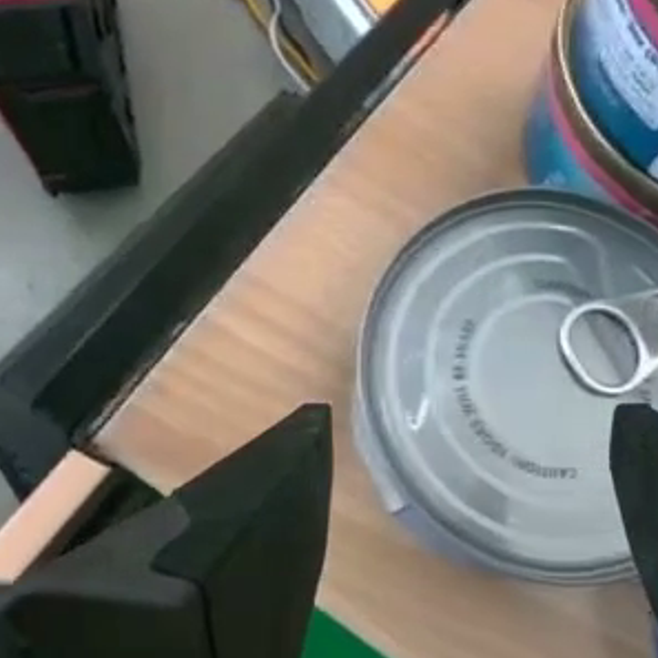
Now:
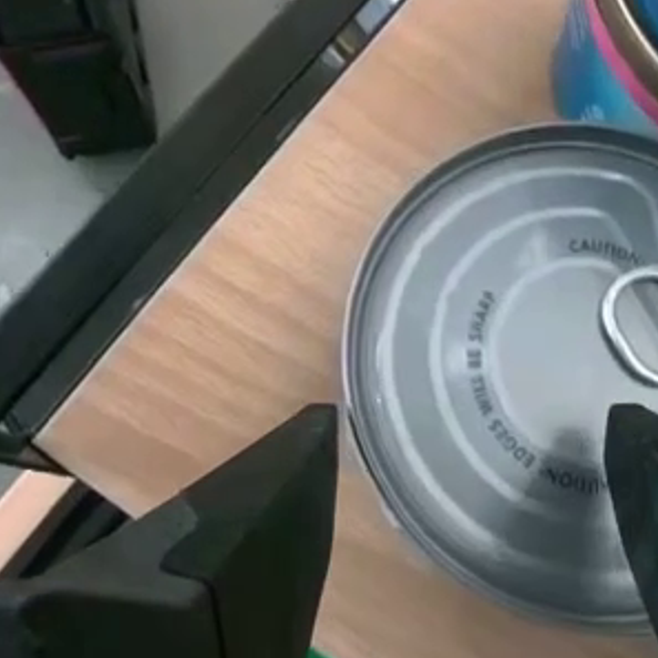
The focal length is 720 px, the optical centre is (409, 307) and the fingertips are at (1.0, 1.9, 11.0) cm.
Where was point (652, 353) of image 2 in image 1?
[599, 369]
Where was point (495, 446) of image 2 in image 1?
[476, 441]
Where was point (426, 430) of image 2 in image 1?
[422, 430]
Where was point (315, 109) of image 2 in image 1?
[325, 170]
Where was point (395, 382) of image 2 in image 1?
[397, 392]
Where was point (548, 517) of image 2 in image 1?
[518, 497]
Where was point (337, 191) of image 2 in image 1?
[346, 238]
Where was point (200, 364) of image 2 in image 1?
[234, 380]
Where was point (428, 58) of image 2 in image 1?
[420, 130]
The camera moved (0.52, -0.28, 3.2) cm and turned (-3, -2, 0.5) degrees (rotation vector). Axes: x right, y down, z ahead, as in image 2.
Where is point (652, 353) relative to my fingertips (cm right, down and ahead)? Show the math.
Match in image 1: (599, 369)
Lens distortion: small
Corrected for the turn = (599, 369) rotated by (3, 2, -0.5) degrees = (626, 330)
Parallax in x = 626 - 652 = -26 px
Pixels from centre = 626 - 409 = 217 px
Depth = (focal length · move right - pixels from centre · move ahead) / parallax = (720 · 0.52 - 217 · 3.2) / (-26) = (374.4 - 694.4) / (-26) = -320 / (-26) = 12.3 cm
Right of the camera = (x - centre x) · depth / focal length = (652 - 409) · 12.3 / 720 = 4.2 cm
Down from the camera = (y - centre y) · depth / focal length = (353 - 307) · 12.3 / 720 = 0.8 cm
From the fingertips = (right, down, depth) - fingertips = (4.2, 0.8, 12.3) - (1.0, 1.9, 11.0) = (3.2, -1.1, 1.3) cm
Would the fingertips close on that exact spot? no
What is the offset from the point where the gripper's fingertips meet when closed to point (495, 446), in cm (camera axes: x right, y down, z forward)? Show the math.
Match in image 1: (476, 441)
Lens distortion: small
Corrected for the turn = (476, 441) rotated by (3, 2, -0.5) degrees = (502, 402)
Parallax in y = 402 - 446 = -44 px
Pixels from centre = 402 - 307 = 95 px
Depth = (focal length · move down - pixels from centre · move ahead) / parallax = (720 · (-0.28) - 95 · 3.2) / (-44) = (-201.6 - 304) / (-44) = -505.6 / (-44) = 11.5 cm
Right of the camera = (x - centre x) · depth / focal length = (495 - 409) · 11.5 / 720 = 1.4 cm
Down from the camera = (y - centre y) · depth / focal length = (446 - 307) · 11.5 / 720 = 2.2 cm
From the fingertips = (right, down, depth) - fingertips = (1.4, 2.2, 11.5) - (1.0, 1.9, 11.0) = (0.4, 0.3, 0.5) cm
Would the fingertips close on that exact spot? yes
